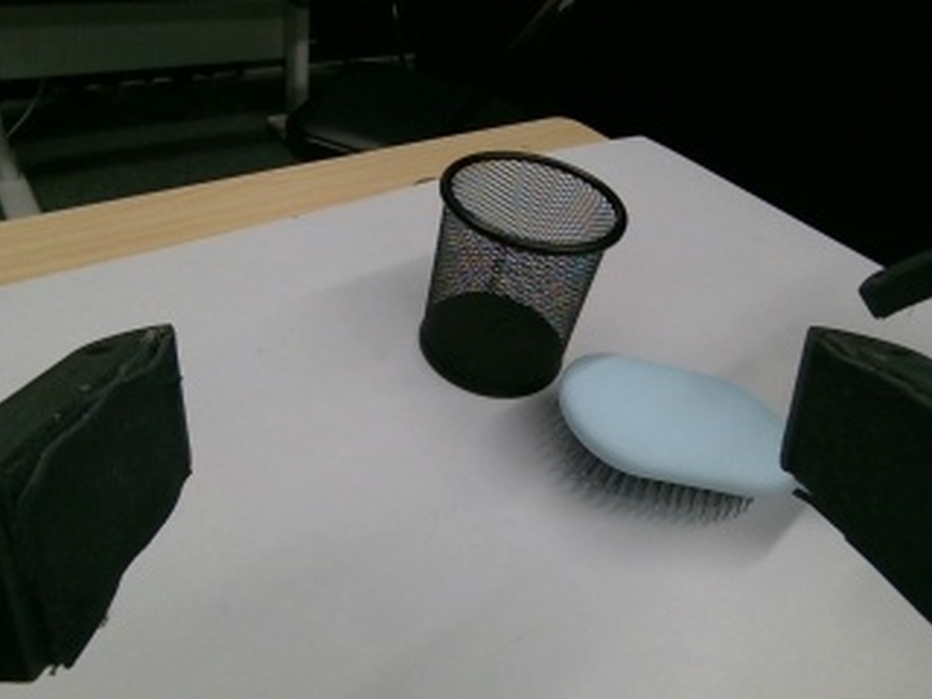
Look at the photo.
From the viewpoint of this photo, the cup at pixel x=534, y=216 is 0.341 meters away.
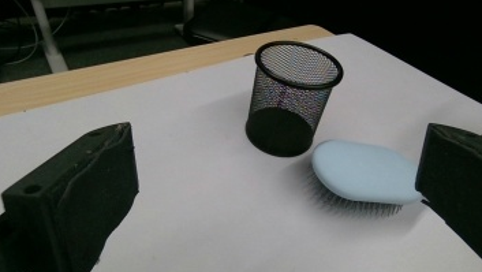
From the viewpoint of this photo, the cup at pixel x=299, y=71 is 0.338 meters away.
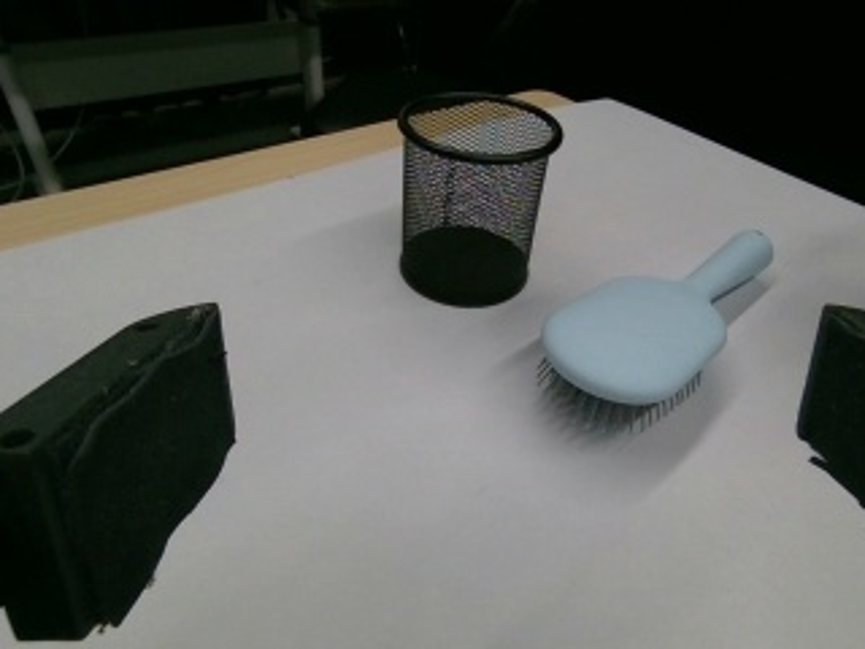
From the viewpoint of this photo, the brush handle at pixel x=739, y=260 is 0.375 meters away.
